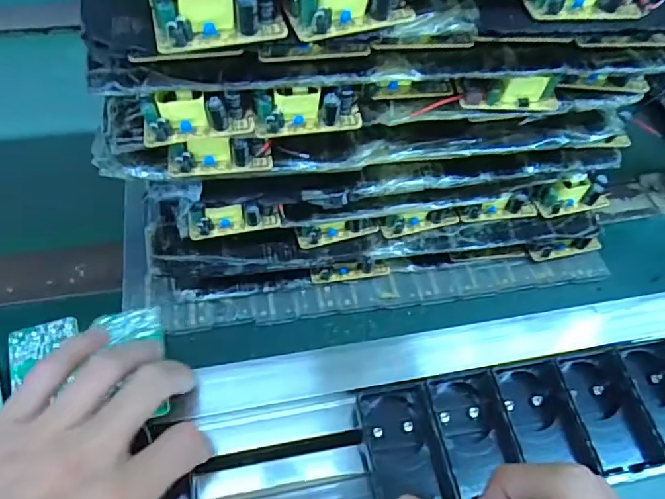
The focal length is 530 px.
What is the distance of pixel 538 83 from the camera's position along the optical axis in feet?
1.062

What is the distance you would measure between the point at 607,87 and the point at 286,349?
0.290 meters

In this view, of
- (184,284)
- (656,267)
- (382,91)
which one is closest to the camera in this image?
(382,91)

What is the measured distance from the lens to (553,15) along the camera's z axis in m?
0.287

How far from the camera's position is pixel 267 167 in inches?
12.94

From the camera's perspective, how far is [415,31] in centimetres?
27.9

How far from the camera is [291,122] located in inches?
12.08

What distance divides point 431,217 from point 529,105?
0.375 ft

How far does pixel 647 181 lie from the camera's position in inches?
20.31

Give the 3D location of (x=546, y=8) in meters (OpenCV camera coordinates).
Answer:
(0.114, -0.129, 0.285)

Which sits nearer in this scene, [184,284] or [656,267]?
[184,284]

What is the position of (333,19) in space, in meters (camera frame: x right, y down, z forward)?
(0.001, -0.116, 0.263)

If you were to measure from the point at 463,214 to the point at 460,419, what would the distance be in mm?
165

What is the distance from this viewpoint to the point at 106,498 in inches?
8.13

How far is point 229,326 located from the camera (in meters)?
0.402

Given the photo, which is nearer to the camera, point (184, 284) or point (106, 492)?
point (106, 492)

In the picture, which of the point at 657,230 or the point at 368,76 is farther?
the point at 657,230

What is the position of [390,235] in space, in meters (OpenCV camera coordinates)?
(0.044, -0.011, 0.409)

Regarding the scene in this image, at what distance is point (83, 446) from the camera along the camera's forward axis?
219 mm

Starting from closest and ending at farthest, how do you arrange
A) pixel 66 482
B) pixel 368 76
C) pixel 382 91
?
pixel 66 482 < pixel 368 76 < pixel 382 91

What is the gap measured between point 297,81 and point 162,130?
0.082 metres

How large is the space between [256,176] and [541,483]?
22.7 centimetres

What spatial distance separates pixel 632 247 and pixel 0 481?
49.4 cm
